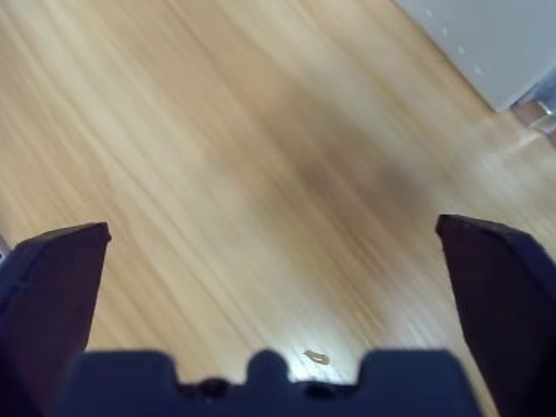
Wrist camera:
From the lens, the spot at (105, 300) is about 26.8 centimeters away.
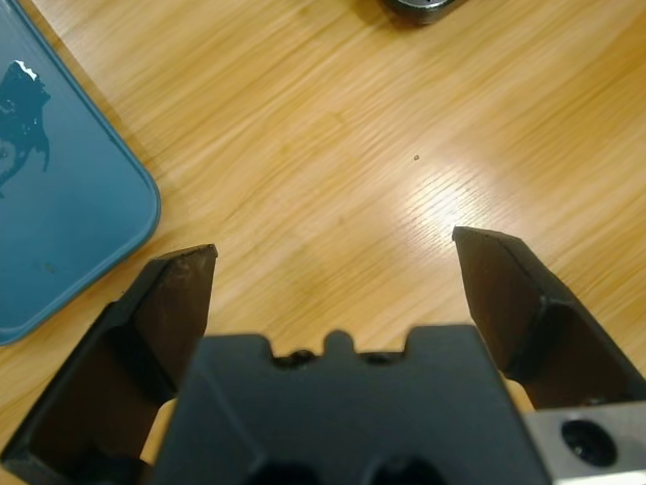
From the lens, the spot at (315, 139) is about 21.8 centimeters away.
